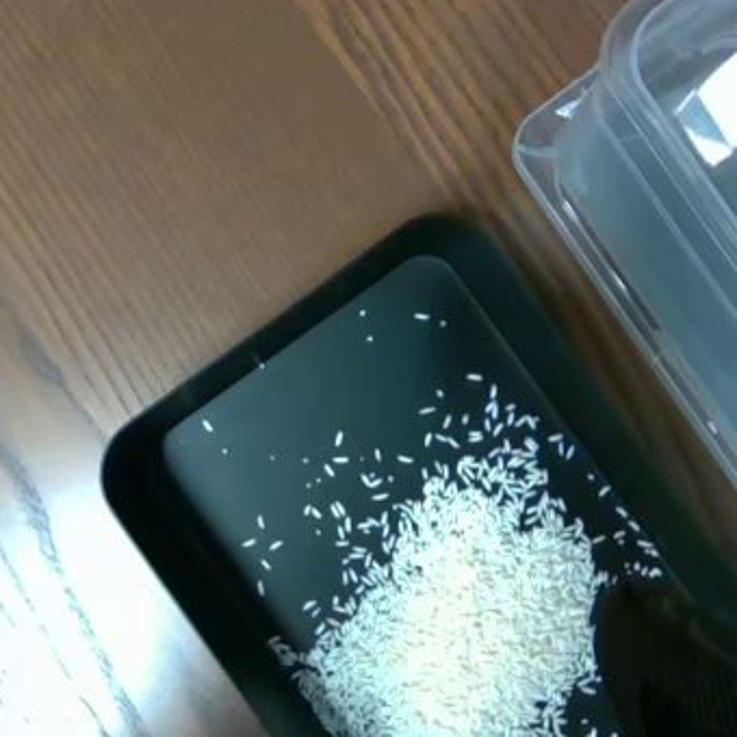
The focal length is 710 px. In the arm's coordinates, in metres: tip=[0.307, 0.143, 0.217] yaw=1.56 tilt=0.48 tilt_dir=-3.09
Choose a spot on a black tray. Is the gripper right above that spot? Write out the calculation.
Black tray: at (217, 460)
Going straight down, the gripper lands at: (288, 455)
Error right in the picture ≈ -0.033 m
Error up in the picture ≈ -0.003 m
Picture right, in the arm's axes = (cos(yaw), sin(yaw)) = (cos(1.56), sin(1.56)) = (0.011, 1.000)
Picture up, in the arm's axes = (-sin(yaw), cos(yaw)) = (-1.000, 0.011)
Move = error right * picture right + error up * picture up = -0.033 * (0.011, 1.000) + (-0.003) * (-1.000, 0.011) = (0.003, -0.033) m
Goal = tip + move = (0.307, 0.143) + (0.003, -0.033) = (0.310, 0.110) m
Length of the move = sqrt(0.003^2 + (-0.033)^2) = 0.033 m
Lined up (within 0.02 m)? 0.033 >= 0.02, so no
